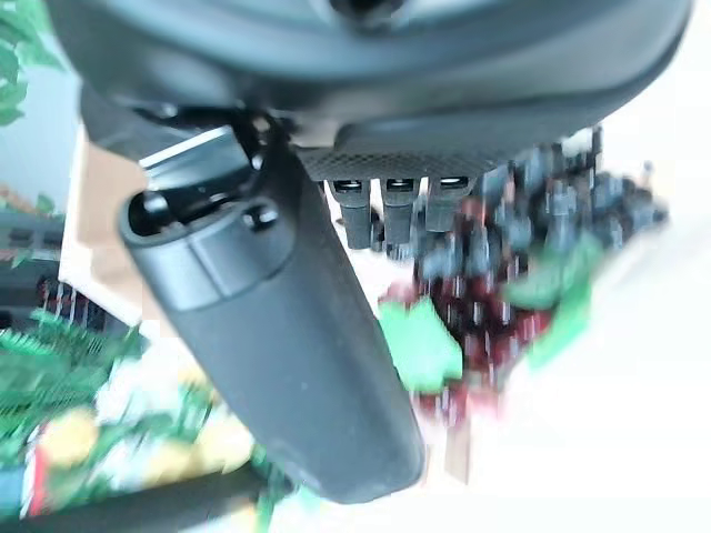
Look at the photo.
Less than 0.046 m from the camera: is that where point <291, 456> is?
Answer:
No.
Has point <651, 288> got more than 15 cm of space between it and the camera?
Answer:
Yes.
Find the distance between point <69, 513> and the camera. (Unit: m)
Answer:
About 0.176 m.
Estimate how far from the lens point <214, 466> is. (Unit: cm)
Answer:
About 22.2 cm.
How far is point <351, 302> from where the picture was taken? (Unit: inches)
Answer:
About 2.8 in.
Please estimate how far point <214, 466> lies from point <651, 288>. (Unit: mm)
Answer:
About 305 mm.
